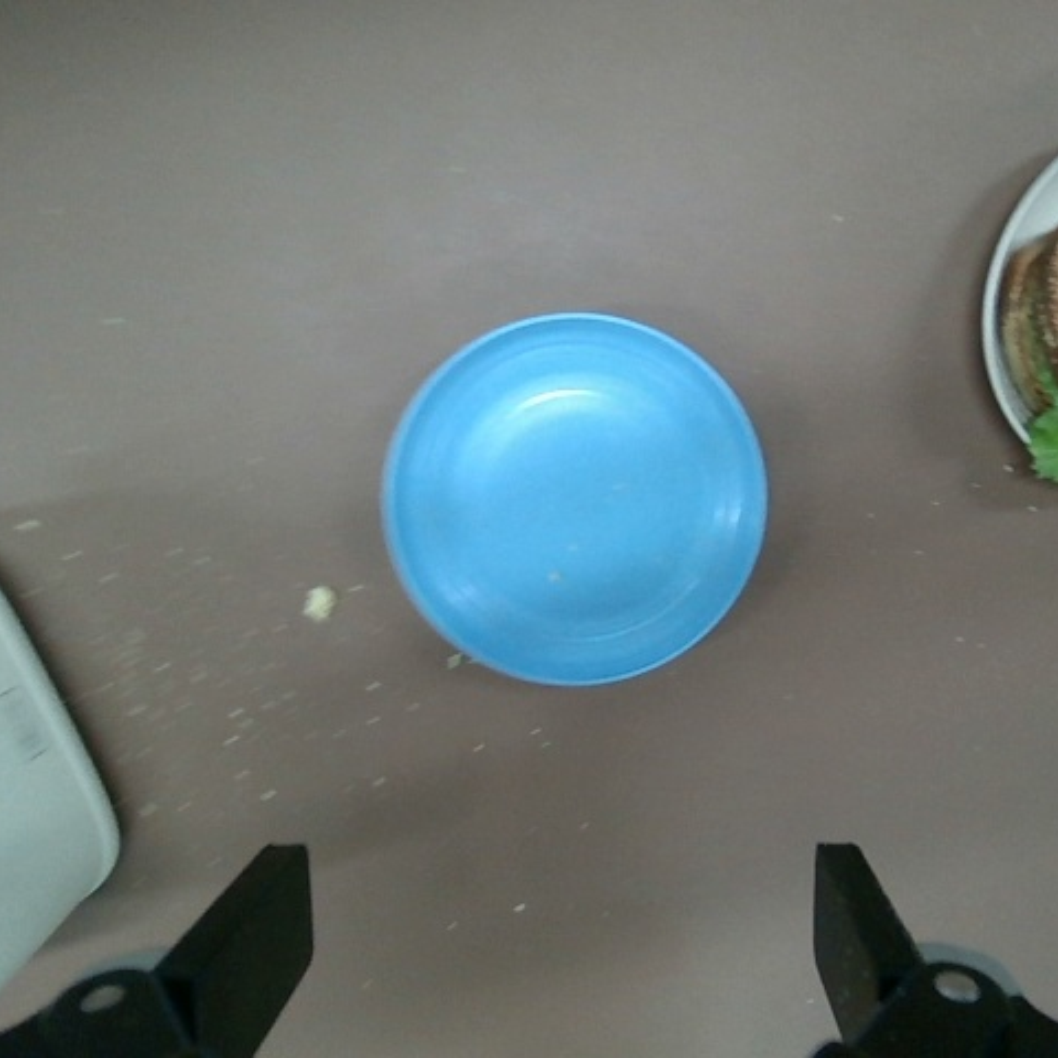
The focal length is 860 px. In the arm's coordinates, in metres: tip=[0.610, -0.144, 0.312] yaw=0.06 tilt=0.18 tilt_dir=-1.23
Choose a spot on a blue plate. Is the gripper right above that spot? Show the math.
Blue plate: at (576, 497)
Spot straight below the gripper: (571, 507)
Offset right in the image ≈ 0.003 m
Offset up in the image ≈ 0.006 m
Image right, in the arm's axes = (cos(yaw), sin(yaw)) = (cos(0.06), sin(0.06)) = (0.998, 0.060)
Image up, in the arm's axes = (-sin(yaw), cos(yaw)) = (-0.060, 0.998)
Move = offset right × image right + offset up × image up = 0.003 × (0.998, 0.060) + 0.006 × (-0.060, 0.998) = (0.003, 0.006) m
New position = tip + move = (0.610, -0.144) + (0.003, 0.006) = (0.613, -0.138) m
Length of the move = √(0.003² + 0.006²) = 0.007 m
Lined up (within 0.02 m)? 0.007 < 0.02, so yes
